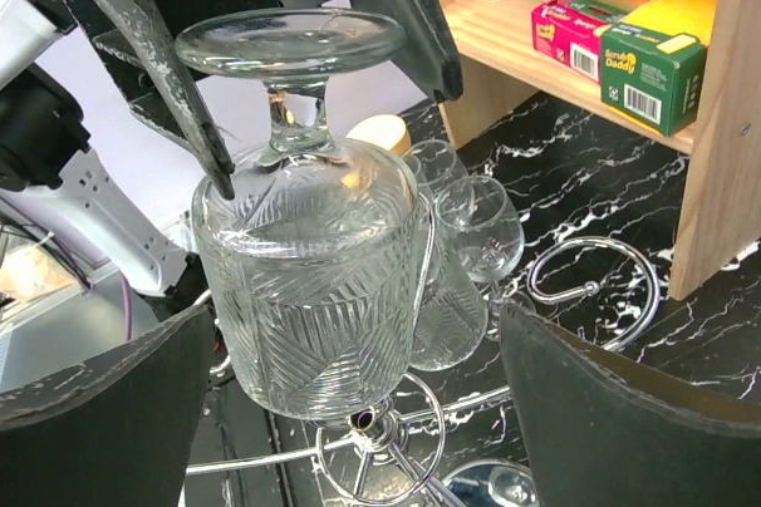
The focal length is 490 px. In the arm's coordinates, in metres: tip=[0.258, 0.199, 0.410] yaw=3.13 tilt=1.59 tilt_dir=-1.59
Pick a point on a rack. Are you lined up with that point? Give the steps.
Rack: at (726, 217)
Going straight down, the gripper lands at: (358, 317)
Gap right in the image ≈ 0.249 m
Gap up in the image ≈ 0.233 m
Image right, in the arm's axes = (cos(yaw), sin(yaw)) = (cos(3.13), sin(3.13)) = (-1.000, 0.012)
Image up, in the arm's axes = (-sin(yaw), cos(yaw)) = (-0.012, -1.000)
Move = gap right × image right + gap up × image up = 0.249 × (-1.000, 0.012) + 0.233 × (-0.012, -1.000) = (-0.252, -0.230) m
Goal = tip + move = (0.258, 0.199) + (-0.252, -0.230) = (0.006, -0.031) m
Distance to move = √((-0.252)² + (-0.230)²) = 0.341 m
Lined up (within 0.02 m)? 0.341 ≥ 0.02, so no
